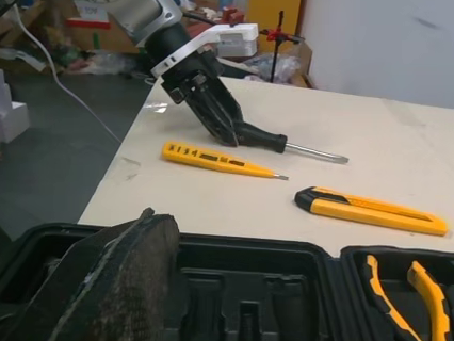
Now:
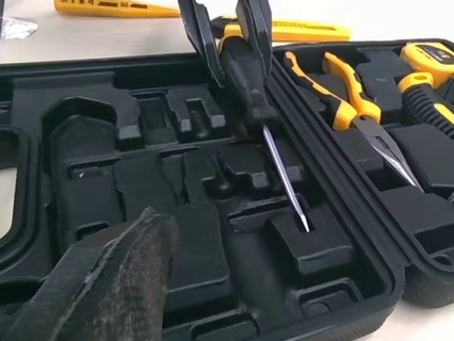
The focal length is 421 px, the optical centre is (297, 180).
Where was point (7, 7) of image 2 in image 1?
[123, 146]
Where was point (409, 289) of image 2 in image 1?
out of view
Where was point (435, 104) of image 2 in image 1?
out of view
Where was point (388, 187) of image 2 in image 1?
out of view
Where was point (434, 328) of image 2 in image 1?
out of view
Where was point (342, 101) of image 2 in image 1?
out of view
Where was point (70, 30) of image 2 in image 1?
[166, 178]
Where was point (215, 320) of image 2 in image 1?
out of view
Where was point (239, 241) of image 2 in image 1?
out of view
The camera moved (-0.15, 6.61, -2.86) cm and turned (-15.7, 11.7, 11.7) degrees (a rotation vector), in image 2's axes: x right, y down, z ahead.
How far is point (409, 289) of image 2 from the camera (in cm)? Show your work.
Same point in image 1: out of view, so can't triangulate
Depth ≈ 18.7 cm
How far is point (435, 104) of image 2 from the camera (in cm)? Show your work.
Same point in image 1: out of view, so can't triangulate
Depth ≈ 28.9 cm
